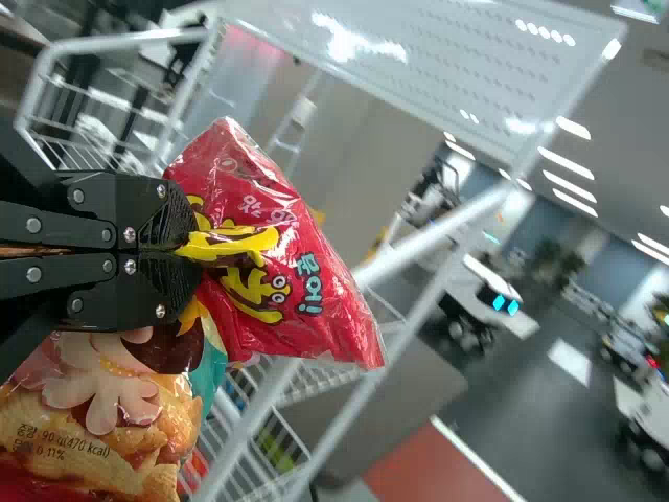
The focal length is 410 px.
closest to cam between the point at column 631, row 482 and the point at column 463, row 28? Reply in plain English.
The point at column 463, row 28.
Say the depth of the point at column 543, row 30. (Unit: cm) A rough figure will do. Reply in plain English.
50 cm, roughly.
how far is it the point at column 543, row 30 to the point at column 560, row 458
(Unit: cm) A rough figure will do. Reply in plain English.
It comes to 335 cm.
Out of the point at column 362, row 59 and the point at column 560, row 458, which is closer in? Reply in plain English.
The point at column 362, row 59 is nearer.
